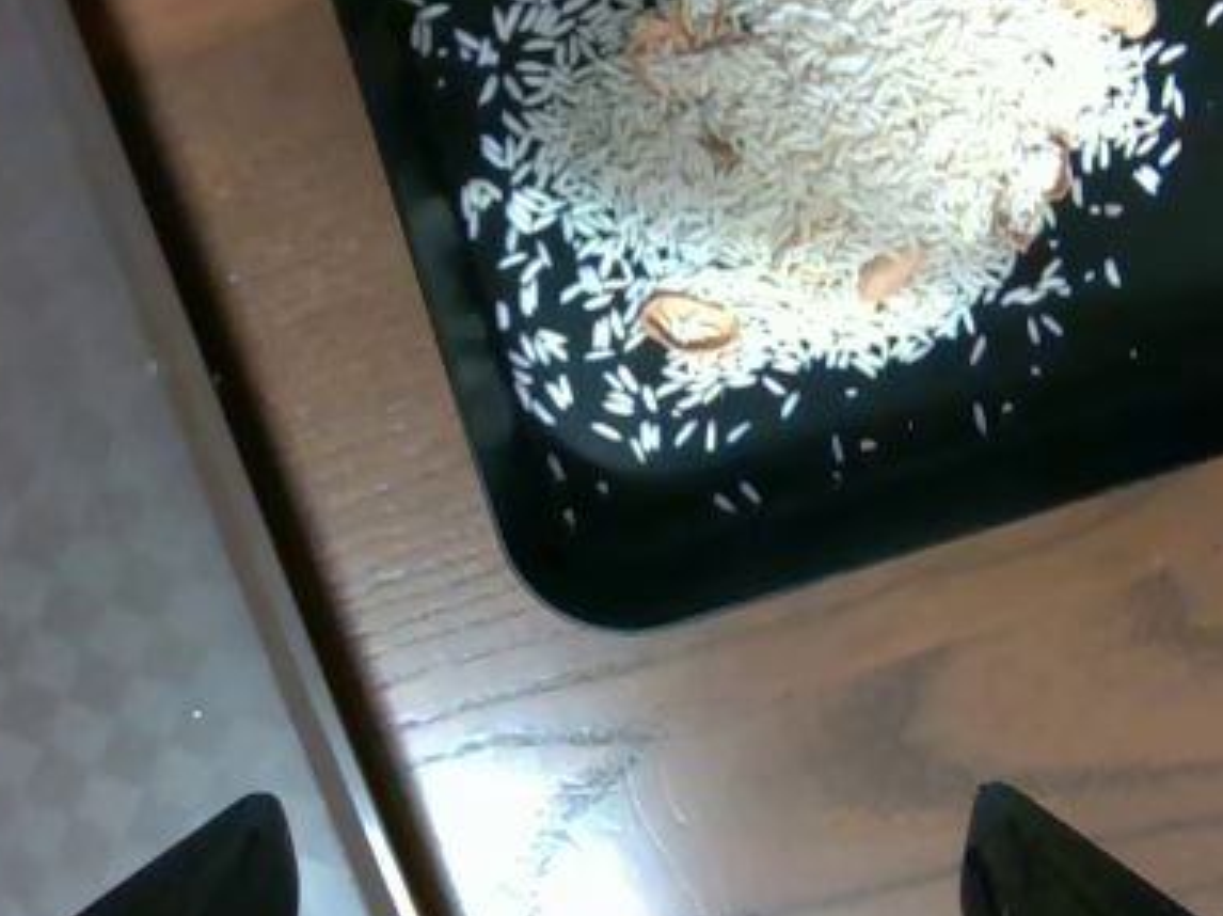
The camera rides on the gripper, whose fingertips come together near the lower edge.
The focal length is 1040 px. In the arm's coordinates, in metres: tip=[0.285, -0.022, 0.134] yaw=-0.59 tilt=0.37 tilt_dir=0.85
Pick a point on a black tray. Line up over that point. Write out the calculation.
Black tray: at (651, 584)
Going straight down, the gripper lands at: (578, 612)
Error right in the picture ~ 0.016 m
Error up in the picture ~ 0.008 m
Picture right, in the arm's axes = (cos(yaw), sin(yaw)) = (cos(-0.59), sin(-0.59)) = (0.831, -0.556)
Picture up, in the arm's axes = (-sin(yaw), cos(yaw)) = (0.556, 0.831)
Move = error right * picture right + error up * picture up = 0.016 * (0.831, -0.556) + 0.008 * (0.556, 0.831) = (0.018, -0.002) m
New position = tip + move = (0.285, -0.022) + (0.018, -0.002) = (0.303, -0.024) m
Length of the move = sqrt(0.018**2 + (-0.002)**2) = 0.018 m
Already lined up (within 0.02 m)? 0.018 < 0.02, so yes
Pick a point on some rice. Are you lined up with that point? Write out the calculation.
Rice: at (843, 155)
Going straight down, the gripper lands at: (578, 612)
Error right in the picture ~ 0.055 m
Error up in the picture ~ 0.101 m
Picture right, in the arm's axes = (cos(yaw), sin(yaw)) = (cos(-0.59), sin(-0.59)) = (0.831, -0.556)
Picture up, in the arm's axes = (-sin(yaw), cos(yaw)) = (0.556, 0.831)
Move = error right * picture right + error up * picture up = 0.055 * (0.831, -0.556) + 0.101 * (0.556, 0.831) = (0.102, 0.053) m
New position = tip + move = (0.285, -0.022) + (0.102, 0.053) = (0.387, 0.031) m
Length of the move = sqrt(0.102**2 + 0.053**2) = 0.115 m
Lined up (within 0.02 m)? 0.115 >= 0.02, so no
